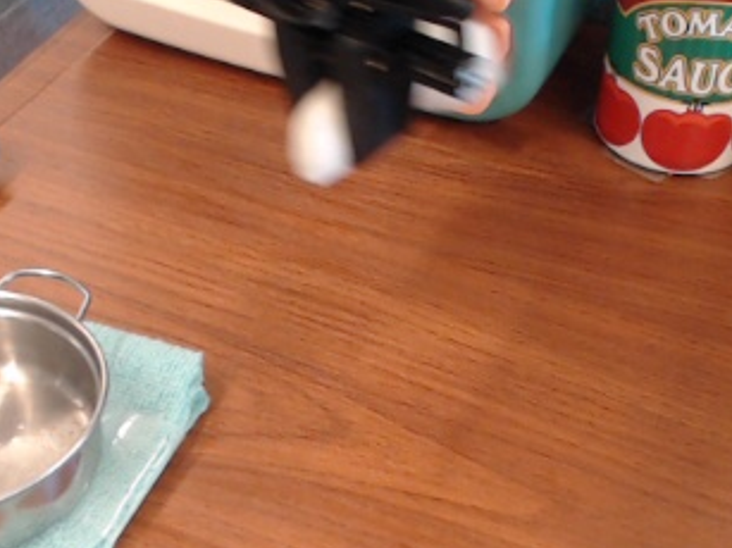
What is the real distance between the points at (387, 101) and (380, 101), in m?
0.02
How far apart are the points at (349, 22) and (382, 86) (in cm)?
2.4
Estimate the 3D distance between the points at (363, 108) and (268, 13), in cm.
4.3
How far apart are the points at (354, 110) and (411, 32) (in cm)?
3.0
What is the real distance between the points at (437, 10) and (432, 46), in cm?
2.0
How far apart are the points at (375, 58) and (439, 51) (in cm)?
2.0
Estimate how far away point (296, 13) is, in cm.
45.4
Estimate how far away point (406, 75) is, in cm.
44.3
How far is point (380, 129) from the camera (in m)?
0.46
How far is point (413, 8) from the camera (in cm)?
42.1
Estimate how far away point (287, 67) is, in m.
0.47
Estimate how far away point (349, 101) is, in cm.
45.4
